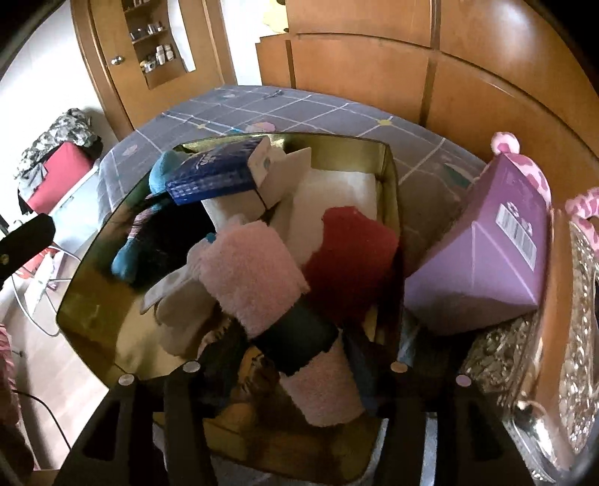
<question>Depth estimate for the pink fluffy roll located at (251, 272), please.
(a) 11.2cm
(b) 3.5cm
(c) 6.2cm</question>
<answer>a</answer>
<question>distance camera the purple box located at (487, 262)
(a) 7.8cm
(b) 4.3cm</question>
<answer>a</answer>
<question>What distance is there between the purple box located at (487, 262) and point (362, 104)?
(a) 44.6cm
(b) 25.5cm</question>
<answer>a</answer>
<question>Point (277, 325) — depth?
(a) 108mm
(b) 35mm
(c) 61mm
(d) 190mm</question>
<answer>a</answer>
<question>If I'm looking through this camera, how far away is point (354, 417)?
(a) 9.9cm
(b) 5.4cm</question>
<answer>a</answer>
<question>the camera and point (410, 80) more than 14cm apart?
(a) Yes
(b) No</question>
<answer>a</answer>
